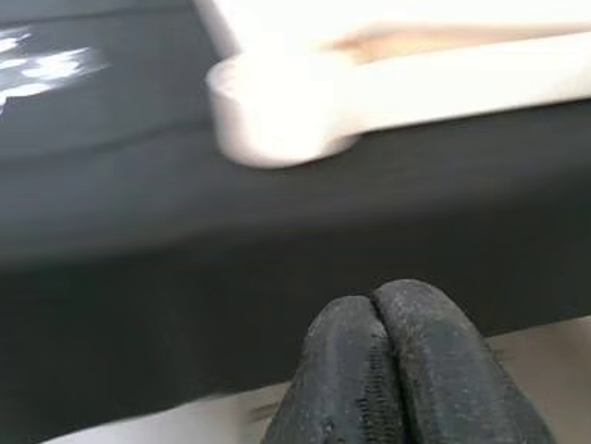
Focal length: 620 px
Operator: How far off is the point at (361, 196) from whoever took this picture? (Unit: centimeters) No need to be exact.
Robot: 25 cm or so.
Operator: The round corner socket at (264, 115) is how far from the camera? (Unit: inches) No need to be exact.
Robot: Approximately 11 in.
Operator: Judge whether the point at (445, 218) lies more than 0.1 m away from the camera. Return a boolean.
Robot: true
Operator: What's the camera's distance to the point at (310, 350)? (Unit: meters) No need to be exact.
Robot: 0.08 m, roughly.
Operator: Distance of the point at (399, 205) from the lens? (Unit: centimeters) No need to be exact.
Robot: Roughly 25 cm.
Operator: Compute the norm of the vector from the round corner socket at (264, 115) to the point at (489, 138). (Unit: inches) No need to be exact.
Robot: I'd say 4 in.
